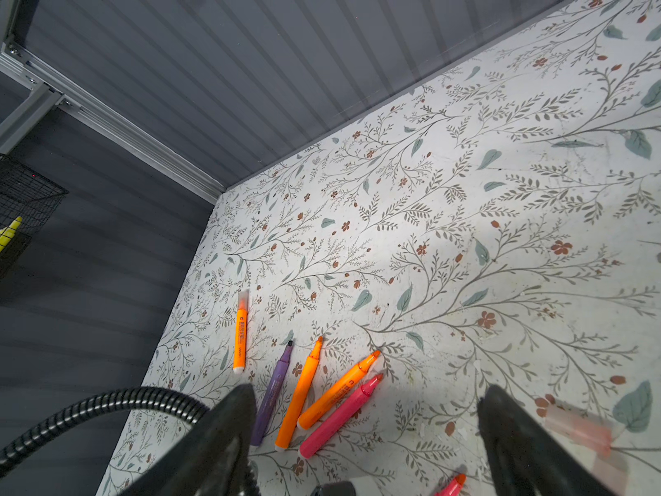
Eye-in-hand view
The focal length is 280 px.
From the camera's view, which side of the purple pen @ x=279, y=374 should you push, right or left, to slide it away from the pale-pink pen cap @ x=587, y=432?
Answer: right
If I crop a thin strip at a time from the right side, which of the pink-red pen @ x=350, y=405 or the orange marker pen @ x=240, y=339 stays in the picture longer?
Answer: the orange marker pen
Hit the pale-pink pen cap @ x=587, y=432 sideways toward the farthest side edge of the frame. Which way is that, right or left?
Answer: left
To check whether a tray fits between them, you run a ruler from the orange marker pen @ x=240, y=339 toward the pink-red pen @ x=350, y=405. Which way in the picture does it point, left or right?
Answer: right
Suppose a sound pulse were emitted from the camera. Which would it hit sooner, the pale-pink pen cap @ x=587, y=432 or the pink-red pen @ x=350, y=405?
Answer: the pale-pink pen cap
